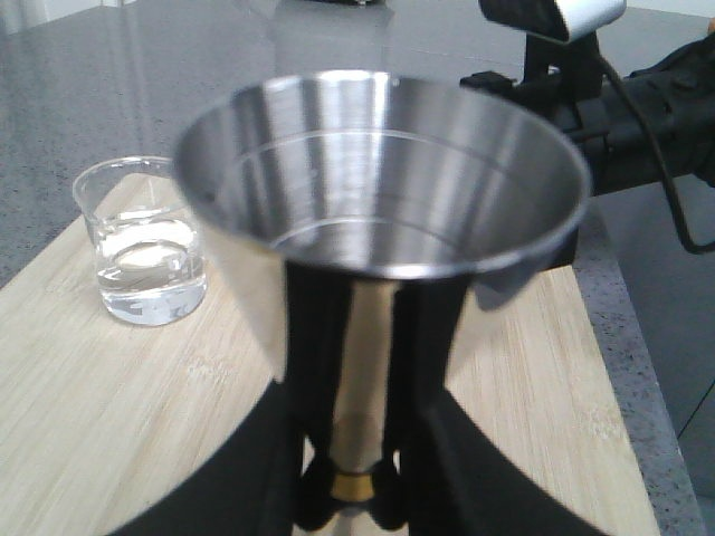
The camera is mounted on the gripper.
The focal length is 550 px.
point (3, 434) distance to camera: 19.6 centimetres
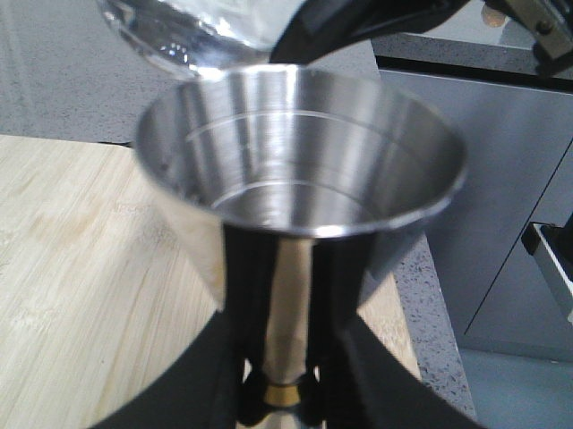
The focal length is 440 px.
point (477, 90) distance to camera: 74.8 centimetres
